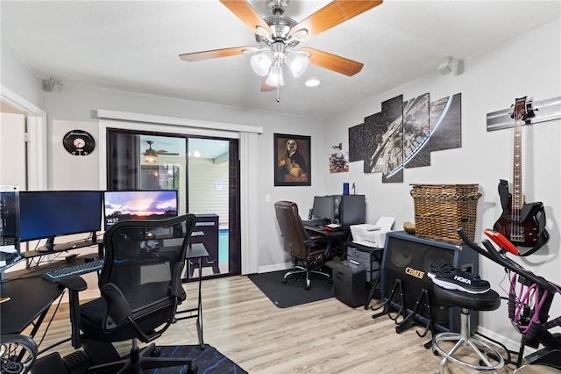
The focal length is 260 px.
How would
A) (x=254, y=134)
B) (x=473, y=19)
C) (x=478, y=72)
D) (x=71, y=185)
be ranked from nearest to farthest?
(x=473, y=19) < (x=478, y=72) < (x=71, y=185) < (x=254, y=134)

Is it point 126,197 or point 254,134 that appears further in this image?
point 254,134

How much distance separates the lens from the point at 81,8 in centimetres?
172

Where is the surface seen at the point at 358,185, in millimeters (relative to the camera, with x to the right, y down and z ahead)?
(1117, -19, 3717)

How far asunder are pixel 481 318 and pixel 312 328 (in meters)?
1.49

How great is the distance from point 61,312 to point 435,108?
4.41 meters

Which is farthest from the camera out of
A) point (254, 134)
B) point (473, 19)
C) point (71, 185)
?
point (254, 134)

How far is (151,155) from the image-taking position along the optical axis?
3482mm

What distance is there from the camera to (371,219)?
11.4 ft

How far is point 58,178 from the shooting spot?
2902mm

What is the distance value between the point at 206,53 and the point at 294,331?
7.85ft

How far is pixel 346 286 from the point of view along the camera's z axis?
9.36 feet

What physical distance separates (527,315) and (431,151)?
160 centimetres

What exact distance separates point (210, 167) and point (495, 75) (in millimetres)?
3366

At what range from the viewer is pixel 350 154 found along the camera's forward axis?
388 centimetres

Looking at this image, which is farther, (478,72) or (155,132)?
(155,132)

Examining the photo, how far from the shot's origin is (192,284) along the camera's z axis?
3477 mm

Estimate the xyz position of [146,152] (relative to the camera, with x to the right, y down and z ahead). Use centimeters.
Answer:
(-179, -46, 346)

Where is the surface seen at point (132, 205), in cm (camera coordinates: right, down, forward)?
(-146, 19, 255)

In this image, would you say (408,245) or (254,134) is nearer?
(408,245)

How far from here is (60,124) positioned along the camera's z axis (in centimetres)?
292

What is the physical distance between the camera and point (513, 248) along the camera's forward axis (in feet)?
5.54

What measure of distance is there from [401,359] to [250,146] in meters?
3.01
